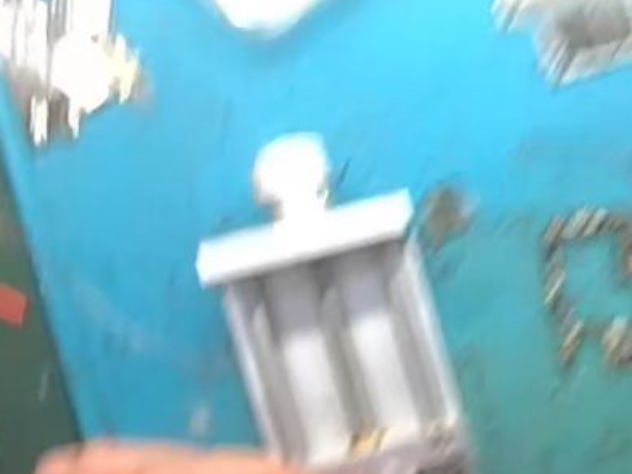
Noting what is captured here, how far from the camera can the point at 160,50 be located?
0.308m

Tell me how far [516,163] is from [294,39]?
0.077 metres

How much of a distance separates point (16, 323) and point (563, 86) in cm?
17.8

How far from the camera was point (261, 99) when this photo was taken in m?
0.306

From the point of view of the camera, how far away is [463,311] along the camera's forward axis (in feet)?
0.952

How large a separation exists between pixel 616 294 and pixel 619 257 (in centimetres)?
1.2

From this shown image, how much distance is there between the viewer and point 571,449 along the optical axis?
11.14 inches

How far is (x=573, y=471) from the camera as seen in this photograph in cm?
28.1

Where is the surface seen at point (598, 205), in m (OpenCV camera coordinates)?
(0.087, -0.010, 0.289)

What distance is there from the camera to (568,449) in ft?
0.928

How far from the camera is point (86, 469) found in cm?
23.1

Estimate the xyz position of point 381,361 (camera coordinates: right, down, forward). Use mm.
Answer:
(19, 37, 282)

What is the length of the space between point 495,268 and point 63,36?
0.142 m

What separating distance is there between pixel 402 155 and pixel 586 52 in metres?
0.066

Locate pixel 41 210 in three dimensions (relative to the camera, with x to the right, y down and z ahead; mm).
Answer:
(-77, -6, 308)

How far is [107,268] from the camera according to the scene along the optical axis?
30.3 centimetres

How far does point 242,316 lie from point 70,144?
0.244ft

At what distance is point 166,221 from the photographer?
30.4cm
